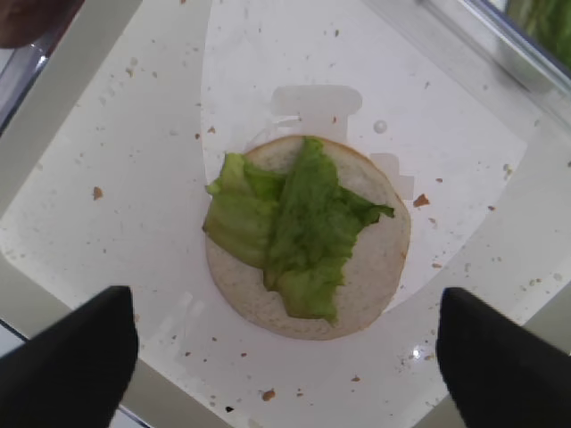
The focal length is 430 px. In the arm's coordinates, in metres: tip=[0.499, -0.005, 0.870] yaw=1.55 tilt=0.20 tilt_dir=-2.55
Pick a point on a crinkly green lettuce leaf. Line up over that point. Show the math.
Crinkly green lettuce leaf: pixel (290, 227)
Going straight down, the gripper lands at: (304, 243)
Offset right in the image ≈ -0.006 m
Offset up in the image ≈ 0.007 m
Image right, in the arm's axes = (cos(yaw), sin(yaw)) = (cos(1.55), sin(1.55)) = (0.021, 1.000)
Image up, in the arm's axes = (-sin(yaw), cos(yaw)) = (-1.000, 0.021)
Move = offset right × image right + offset up × image up = -0.006 × (0.021, 1.000) + 0.007 × (-1.000, 0.021) = (-0.007, -0.006) m
New position = tip + move = (0.499, -0.005) + (-0.007, -0.006) = (0.492, -0.011) m
Distance to move = √((-0.007)² + (-0.006)²) = 0.009 m
Lined up already (within 0.02 m)? 0.009 < 0.02, so yes
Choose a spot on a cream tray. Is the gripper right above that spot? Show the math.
Cream tray: pixel (116, 160)
Going straight down, the gripper lands at: (304, 243)
Offset right in the image ≈ -0.093 m
Offset up in the image ≈ 0.031 m
Image right, in the arm's axes = (cos(yaw), sin(yaw)) = (cos(1.55), sin(1.55)) = (0.021, 1.000)
Image up, in the arm's axes = (-sin(yaw), cos(yaw)) = (-1.000, 0.021)
Move = offset right × image right + offset up × image up = -0.093 × (0.021, 1.000) + 0.031 × (-1.000, 0.021) = (-0.033, -0.092) m
New position = tip + move = (0.499, -0.005) + (-0.033, -0.092) = (0.466, -0.097) m
Distance to move = √((-0.033)² + (-0.092)²) = 0.098 m
Lined up (within 0.02 m)? 0.098 ≥ 0.02, so no
